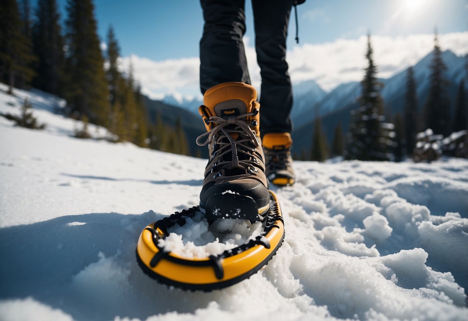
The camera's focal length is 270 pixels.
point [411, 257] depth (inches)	14.9
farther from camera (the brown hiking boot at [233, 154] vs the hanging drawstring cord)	hanging drawstring cord
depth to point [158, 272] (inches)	12.4
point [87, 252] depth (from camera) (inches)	13.7
